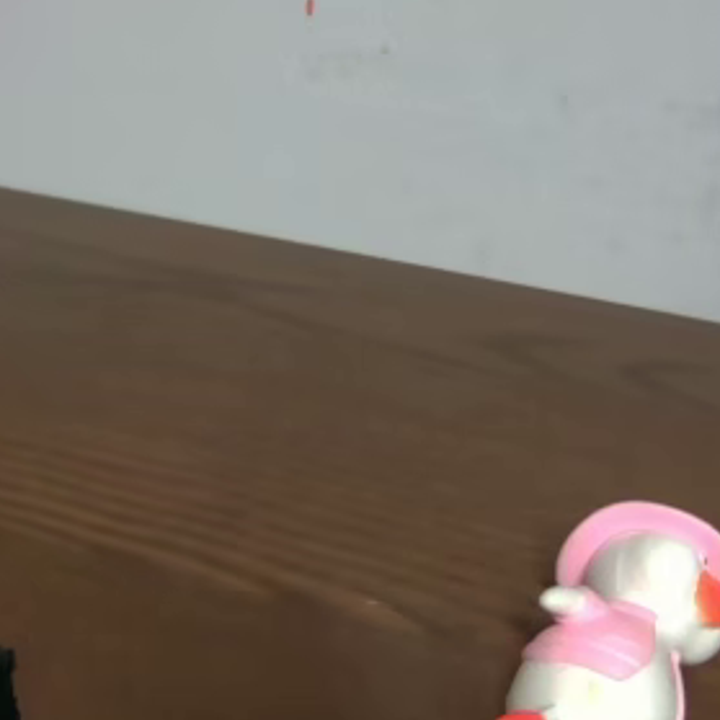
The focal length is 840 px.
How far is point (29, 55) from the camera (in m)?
0.60
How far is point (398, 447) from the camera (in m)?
0.43
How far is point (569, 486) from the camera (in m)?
0.41
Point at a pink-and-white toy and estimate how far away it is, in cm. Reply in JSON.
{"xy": [646, 600], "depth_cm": 28.7}
